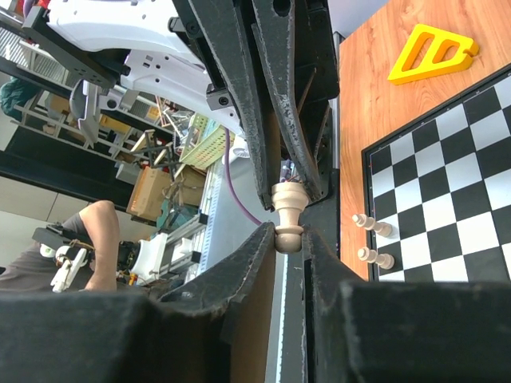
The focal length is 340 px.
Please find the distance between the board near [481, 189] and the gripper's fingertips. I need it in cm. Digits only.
27.3

